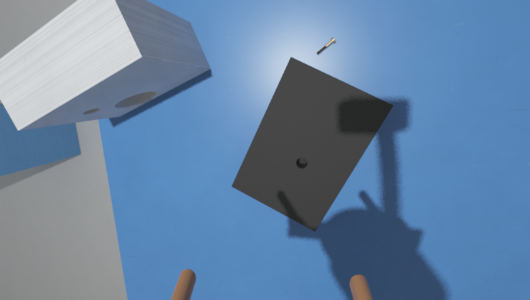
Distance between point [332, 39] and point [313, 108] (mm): 72 mm
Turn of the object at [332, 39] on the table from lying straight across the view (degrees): 39°
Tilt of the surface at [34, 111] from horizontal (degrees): 0°
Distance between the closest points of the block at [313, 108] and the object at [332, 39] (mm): 14 mm
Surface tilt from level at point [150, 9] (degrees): 90°
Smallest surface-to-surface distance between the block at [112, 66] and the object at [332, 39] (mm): 120 mm
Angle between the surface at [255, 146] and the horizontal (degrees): 0°
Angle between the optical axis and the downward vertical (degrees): 18°
